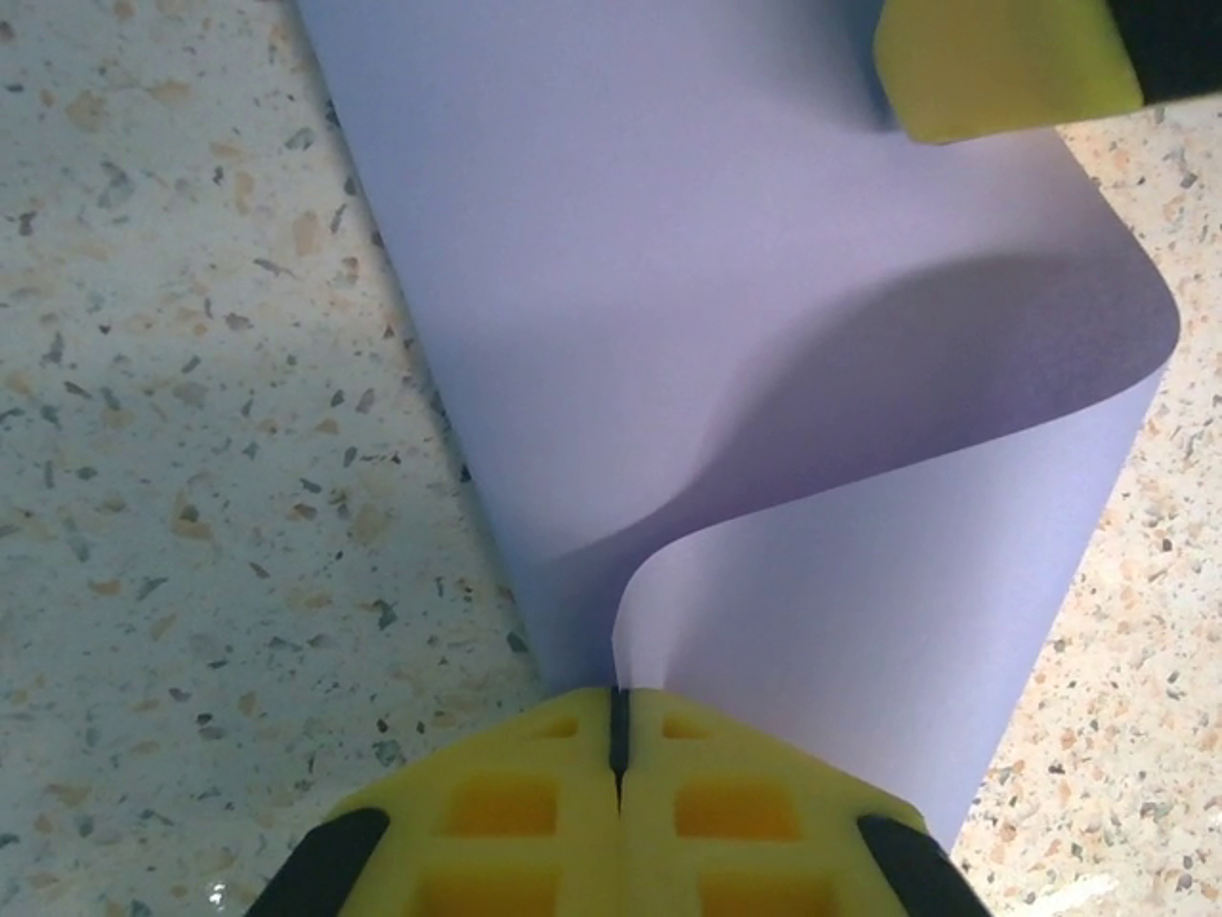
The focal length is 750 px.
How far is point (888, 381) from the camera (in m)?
0.104
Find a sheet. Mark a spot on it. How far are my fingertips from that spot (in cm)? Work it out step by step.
Where the fingertips would meet: at (621, 730), depth ≈ 9.3 cm
Sheet: at (764, 287), depth ≈ 10.0 cm
Forward = object depth − fingertip depth = 10.0 − 9.3 = 0.7 cm
Right of the fingertips ≈ 1.9 cm
Down from the fingertips ≈ -5.7 cm
Total distance = √(forward² + right² + down²) = √(0.7² + 1.9² + (-5.7)²) = 6.0 cm
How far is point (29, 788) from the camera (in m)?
0.085
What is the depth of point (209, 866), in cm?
9.0
